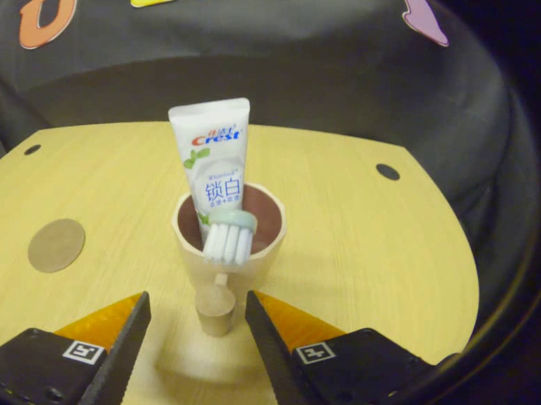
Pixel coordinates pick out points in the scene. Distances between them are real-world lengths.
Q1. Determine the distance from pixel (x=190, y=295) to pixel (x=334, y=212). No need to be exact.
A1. 22 centimetres.

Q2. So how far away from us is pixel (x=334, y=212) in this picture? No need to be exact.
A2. 31 centimetres.

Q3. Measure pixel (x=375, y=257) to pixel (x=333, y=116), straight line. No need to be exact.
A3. 35 centimetres.

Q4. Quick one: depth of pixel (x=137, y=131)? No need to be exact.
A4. 42 centimetres.

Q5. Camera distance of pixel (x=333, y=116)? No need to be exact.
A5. 46 centimetres.

